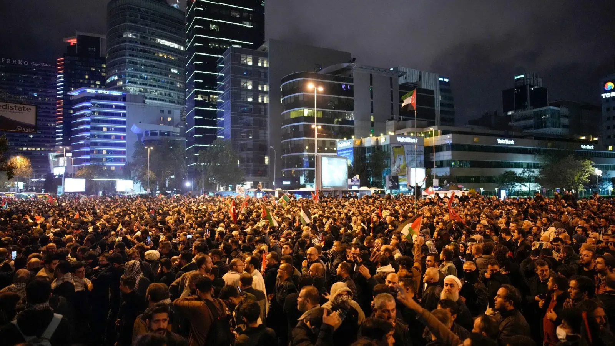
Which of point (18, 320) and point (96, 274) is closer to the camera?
point (18, 320)

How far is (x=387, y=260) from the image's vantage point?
22.6ft

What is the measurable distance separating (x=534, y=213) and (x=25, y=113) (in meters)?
19.9

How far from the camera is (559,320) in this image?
4.90 metres

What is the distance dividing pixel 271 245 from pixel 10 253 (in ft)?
18.4

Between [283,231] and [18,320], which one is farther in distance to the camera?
[283,231]

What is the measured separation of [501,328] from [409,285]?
1.23m

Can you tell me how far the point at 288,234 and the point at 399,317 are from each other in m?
6.31

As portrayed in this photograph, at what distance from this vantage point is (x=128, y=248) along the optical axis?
10.5 m

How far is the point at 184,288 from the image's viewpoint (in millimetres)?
6246

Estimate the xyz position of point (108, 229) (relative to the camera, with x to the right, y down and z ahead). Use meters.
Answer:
(-6.10, 1.72, 13.18)

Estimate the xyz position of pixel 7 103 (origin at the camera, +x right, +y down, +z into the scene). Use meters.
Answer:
(-11.30, -2.61, 16.20)

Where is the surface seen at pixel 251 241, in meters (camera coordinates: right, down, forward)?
(-1.30, 1.58, 9.95)

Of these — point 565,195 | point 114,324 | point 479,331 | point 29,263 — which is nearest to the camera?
point 479,331

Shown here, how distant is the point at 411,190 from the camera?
6194 centimetres

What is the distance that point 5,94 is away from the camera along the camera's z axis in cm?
1706

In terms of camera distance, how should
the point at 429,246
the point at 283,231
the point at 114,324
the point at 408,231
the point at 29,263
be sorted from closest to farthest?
the point at 114,324
the point at 29,263
the point at 429,246
the point at 408,231
the point at 283,231

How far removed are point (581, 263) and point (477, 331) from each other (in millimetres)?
3911

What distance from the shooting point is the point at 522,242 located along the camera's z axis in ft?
30.0

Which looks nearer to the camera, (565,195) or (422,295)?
(422,295)

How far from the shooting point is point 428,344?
4066 mm

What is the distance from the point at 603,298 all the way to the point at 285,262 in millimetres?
4181

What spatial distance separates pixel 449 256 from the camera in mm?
7414
